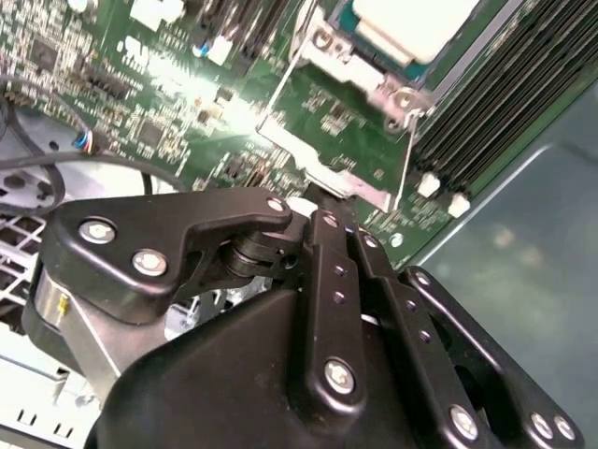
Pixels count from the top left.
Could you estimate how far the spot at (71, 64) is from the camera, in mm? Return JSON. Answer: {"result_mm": 177}
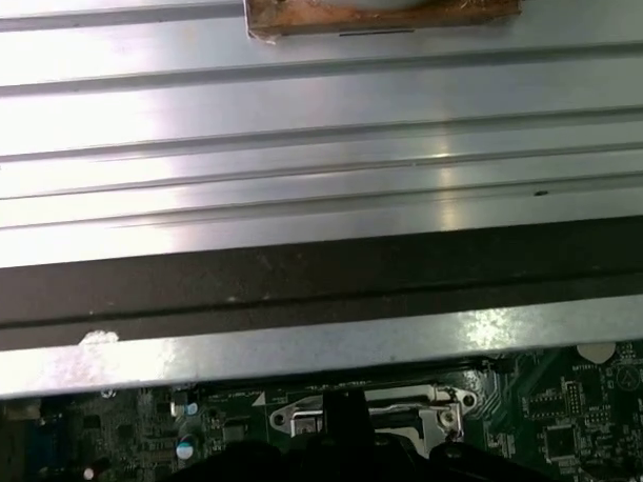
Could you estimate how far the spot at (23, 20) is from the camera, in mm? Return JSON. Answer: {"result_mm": 236}
